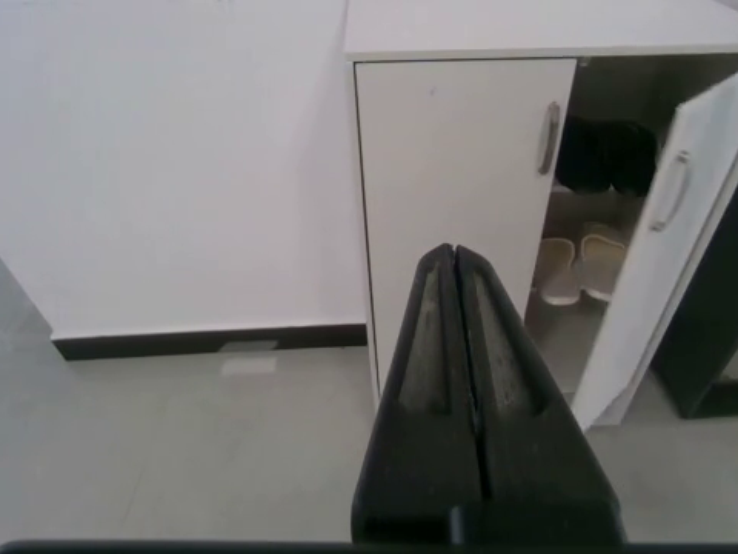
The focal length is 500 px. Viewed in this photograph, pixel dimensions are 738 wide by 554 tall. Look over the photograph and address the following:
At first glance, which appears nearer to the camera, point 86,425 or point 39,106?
point 39,106

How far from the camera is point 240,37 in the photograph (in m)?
0.87

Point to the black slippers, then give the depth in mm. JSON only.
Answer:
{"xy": [609, 154], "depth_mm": 834}

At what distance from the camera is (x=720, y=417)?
1.17 meters

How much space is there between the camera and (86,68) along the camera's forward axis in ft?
2.95

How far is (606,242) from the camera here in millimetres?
984

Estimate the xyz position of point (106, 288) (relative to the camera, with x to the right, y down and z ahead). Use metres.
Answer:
(-0.614, 0.028, 1.240)

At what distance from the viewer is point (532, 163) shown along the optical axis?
71.0 cm

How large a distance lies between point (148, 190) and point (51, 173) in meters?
0.17

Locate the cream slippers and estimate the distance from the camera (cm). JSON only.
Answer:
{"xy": [581, 265], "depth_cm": 96.9}

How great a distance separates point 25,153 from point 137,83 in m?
0.28

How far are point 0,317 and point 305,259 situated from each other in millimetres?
974

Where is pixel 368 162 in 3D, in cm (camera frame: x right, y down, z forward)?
(0.1, -15.9, 70.6)

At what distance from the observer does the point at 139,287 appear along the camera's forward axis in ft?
4.07

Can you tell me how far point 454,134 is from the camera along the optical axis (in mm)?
679

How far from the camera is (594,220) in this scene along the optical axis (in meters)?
1.09

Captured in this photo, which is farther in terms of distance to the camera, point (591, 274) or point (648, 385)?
point (648, 385)

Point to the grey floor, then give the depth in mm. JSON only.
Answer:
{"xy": [154, 447], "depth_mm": 1192}

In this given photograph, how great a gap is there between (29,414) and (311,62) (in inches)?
42.47
